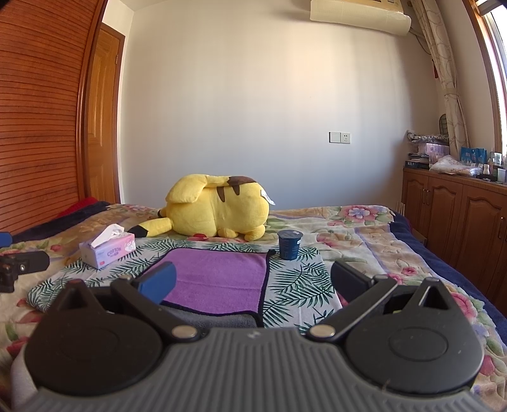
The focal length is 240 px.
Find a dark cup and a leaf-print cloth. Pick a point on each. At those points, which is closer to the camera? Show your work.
Dark cup: at (289, 244), depth ≈ 59.5 cm
Leaf-print cloth: at (294, 285), depth ≈ 48.1 cm
Compare the depths: 48.1 < 59.5
Closer to the camera: leaf-print cloth
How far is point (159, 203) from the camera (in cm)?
197.5
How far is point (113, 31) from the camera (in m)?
1.414
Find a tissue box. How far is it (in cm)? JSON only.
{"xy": [107, 250], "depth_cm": 52.1}
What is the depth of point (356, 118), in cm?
162.7
